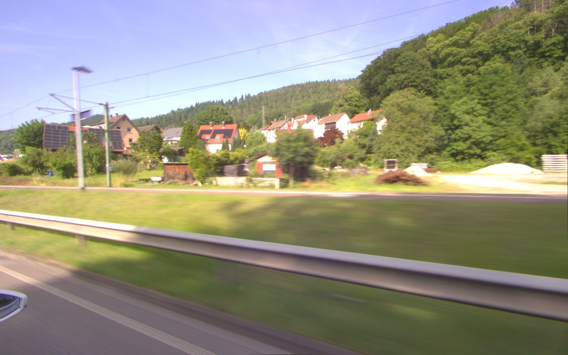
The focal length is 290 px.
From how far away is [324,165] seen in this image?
3837 cm

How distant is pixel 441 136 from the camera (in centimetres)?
5850

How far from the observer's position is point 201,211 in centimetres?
705

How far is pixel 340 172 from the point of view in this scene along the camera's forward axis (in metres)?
32.4

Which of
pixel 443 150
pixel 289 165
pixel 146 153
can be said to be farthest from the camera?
pixel 443 150

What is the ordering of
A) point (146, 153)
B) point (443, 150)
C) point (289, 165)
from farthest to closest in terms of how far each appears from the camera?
point (443, 150) > point (146, 153) > point (289, 165)

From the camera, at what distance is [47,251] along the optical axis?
571 centimetres

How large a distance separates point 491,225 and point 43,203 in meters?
13.3

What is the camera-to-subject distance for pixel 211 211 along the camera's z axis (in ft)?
23.2

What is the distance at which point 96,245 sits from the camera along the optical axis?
19.5 feet

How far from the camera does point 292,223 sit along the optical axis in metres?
5.89

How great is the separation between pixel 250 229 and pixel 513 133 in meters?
62.4

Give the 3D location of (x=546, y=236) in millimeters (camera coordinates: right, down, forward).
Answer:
(3868, 758, 4283)

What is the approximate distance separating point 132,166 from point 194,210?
3494 centimetres

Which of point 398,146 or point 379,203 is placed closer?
point 379,203

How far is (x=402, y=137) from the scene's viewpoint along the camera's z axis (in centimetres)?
5861

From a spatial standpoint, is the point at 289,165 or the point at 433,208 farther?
the point at 289,165

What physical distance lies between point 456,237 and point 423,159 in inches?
2376

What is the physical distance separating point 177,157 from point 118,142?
12.7m

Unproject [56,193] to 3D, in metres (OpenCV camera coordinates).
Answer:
(-8.82, 0.40, 11.23)

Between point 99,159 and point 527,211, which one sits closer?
point 527,211

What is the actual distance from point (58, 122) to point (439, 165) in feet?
246

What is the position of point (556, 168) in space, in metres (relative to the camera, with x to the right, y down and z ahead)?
(45.40, -2.28, 48.40)
